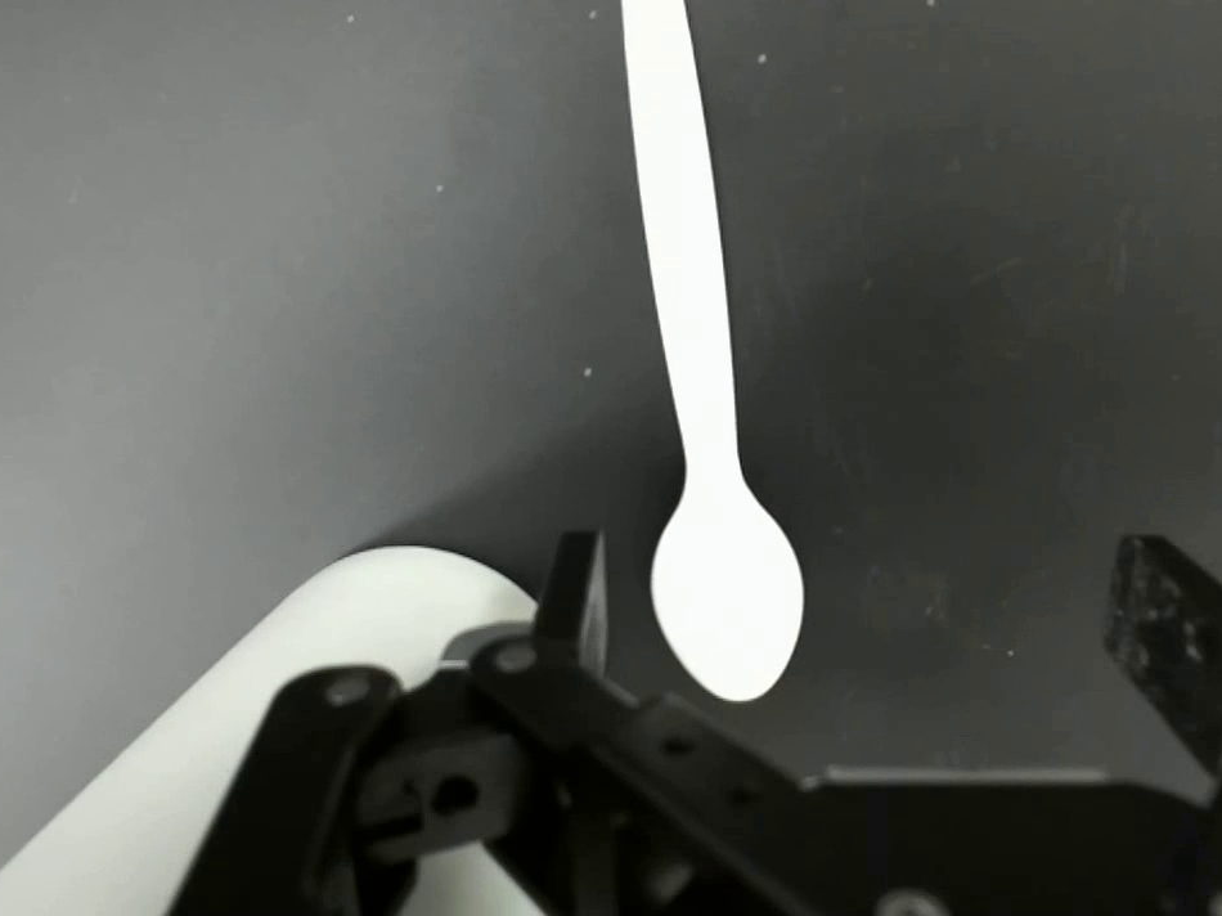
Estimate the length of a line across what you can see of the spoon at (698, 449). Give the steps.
Actual size ≈ 12.9 cm
Edges: (627, 91), (749, 700)
Size in the image = √((749 − 627)² + (700 − 91)²) = 621 px
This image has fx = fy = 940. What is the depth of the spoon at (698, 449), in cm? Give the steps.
Depth = focal length × actual size / size in the image = 940 × 12.9 / 621 = 19.5 cm
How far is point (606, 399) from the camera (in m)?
0.189
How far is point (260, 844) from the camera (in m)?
0.084
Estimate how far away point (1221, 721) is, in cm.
12.9
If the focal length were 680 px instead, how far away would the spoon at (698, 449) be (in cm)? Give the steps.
Depth = focal length × actual size / size in the image = 680 × 12.9 / 621 = 14.1 cm
